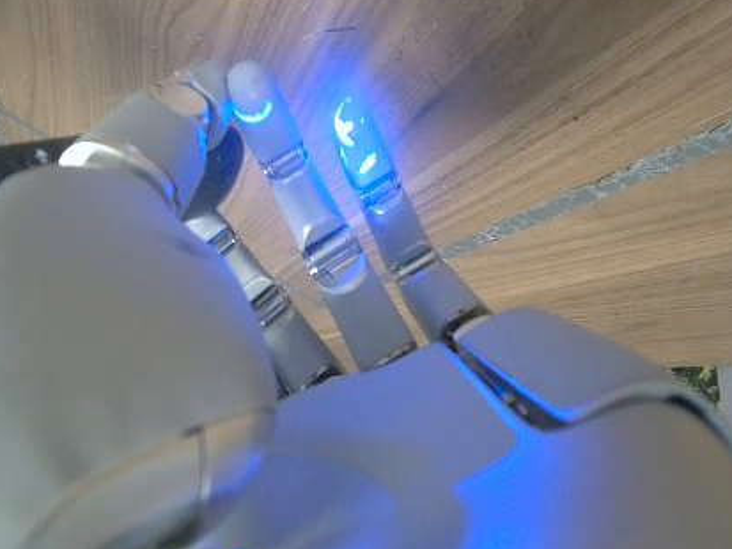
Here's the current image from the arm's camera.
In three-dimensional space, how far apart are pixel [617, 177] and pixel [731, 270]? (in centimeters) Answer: 12.0
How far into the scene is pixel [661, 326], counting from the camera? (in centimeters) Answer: 40.4
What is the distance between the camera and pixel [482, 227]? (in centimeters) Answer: 36.2
